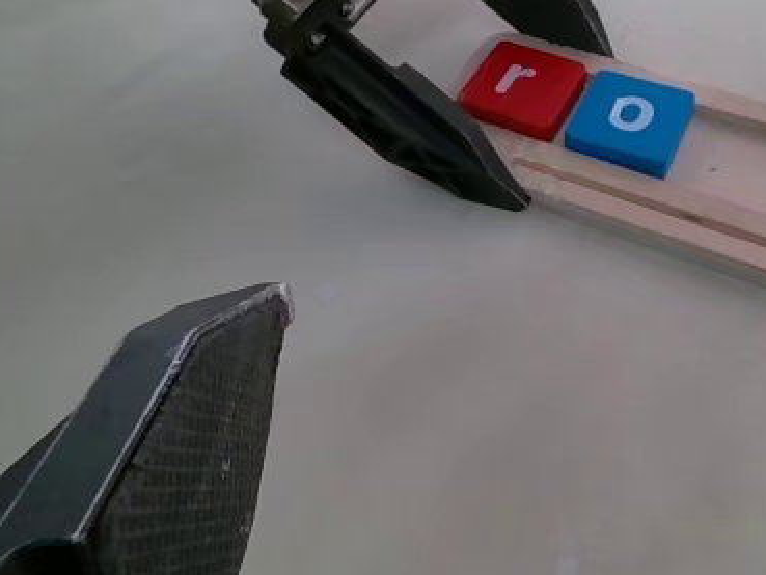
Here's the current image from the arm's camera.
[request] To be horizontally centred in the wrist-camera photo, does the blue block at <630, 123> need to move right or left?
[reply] left
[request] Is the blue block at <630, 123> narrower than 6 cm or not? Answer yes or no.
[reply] Yes
